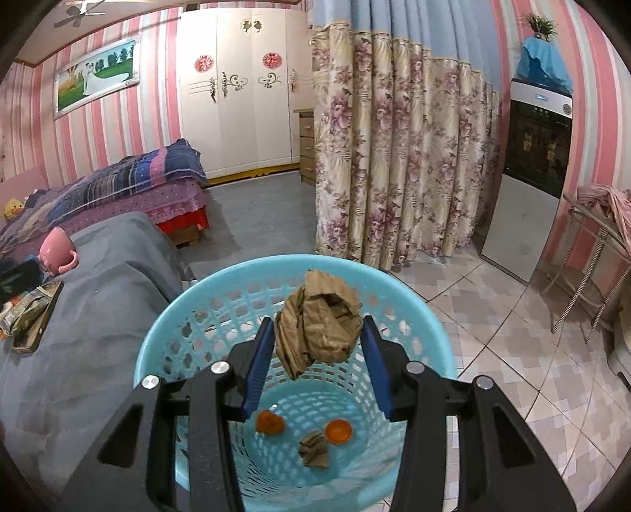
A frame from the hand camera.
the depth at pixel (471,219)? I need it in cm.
The depth is 99.6 centimeters.

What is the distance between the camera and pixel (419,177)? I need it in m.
Roughly 0.803 meters.

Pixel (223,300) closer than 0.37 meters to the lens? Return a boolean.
True

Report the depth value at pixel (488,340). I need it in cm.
Around 69.4 centimeters.

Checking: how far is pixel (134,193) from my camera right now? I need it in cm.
About 94.0 centimeters.

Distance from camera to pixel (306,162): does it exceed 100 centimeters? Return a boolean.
True

